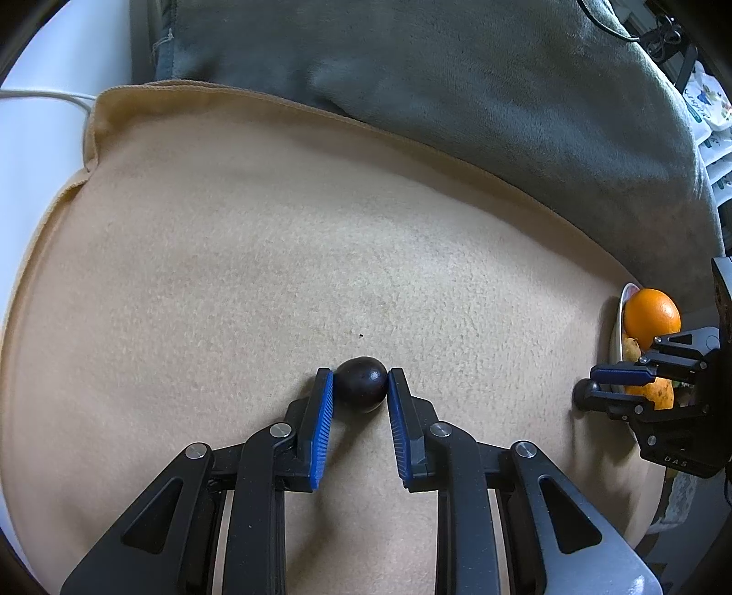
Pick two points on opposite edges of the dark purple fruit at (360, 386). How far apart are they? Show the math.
True size: about 2.4 cm
Endpoints: (360, 356), (360, 411)
Size in pixels = 411 - 356 = 55 px
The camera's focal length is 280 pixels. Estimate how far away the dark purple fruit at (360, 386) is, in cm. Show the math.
Distance = focal length * true size / size in pixels = 280 * 2.4 / 55 = 12.2 cm
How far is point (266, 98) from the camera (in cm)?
14.5
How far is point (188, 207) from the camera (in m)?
0.128
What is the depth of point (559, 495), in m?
0.047
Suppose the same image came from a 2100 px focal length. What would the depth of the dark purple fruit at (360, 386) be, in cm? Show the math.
Distance = focal length * true size / size in pixels = 2100 * 2.4 / 55 = 91.6 cm
